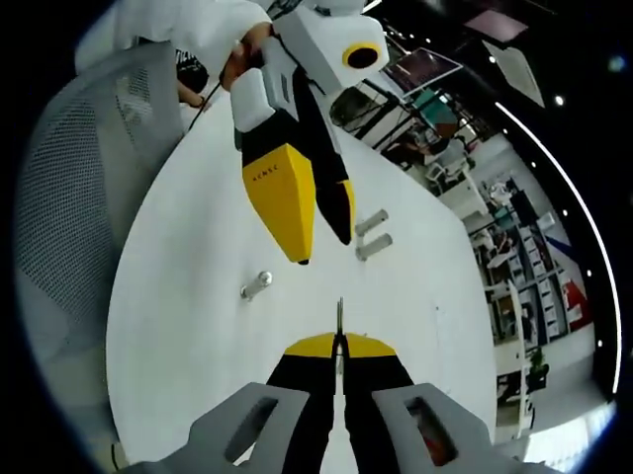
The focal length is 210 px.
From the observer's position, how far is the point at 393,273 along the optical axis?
38.7 centimetres

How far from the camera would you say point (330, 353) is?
3.21 inches

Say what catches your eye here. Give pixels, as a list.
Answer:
- thin cotter pin (338, 318)

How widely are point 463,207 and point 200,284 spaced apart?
3.63m

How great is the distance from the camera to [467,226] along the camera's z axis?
329.2 cm

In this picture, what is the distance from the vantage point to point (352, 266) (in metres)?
0.33

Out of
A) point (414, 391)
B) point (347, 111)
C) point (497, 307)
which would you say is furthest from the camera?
point (497, 307)

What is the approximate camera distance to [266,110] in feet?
0.21

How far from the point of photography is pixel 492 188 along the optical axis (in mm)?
3494

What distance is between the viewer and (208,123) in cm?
27.4

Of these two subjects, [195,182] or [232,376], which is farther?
[195,182]

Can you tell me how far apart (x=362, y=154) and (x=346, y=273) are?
0.37 metres

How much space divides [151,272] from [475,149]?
6.10 metres

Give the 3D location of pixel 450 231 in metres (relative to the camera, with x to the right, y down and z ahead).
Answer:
(0.483, -0.040, 0.737)

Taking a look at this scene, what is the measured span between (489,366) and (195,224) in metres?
1.03

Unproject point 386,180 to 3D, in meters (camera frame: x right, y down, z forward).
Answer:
(0.158, -0.171, 0.553)

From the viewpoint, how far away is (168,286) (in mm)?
163

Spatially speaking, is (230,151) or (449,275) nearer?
(230,151)
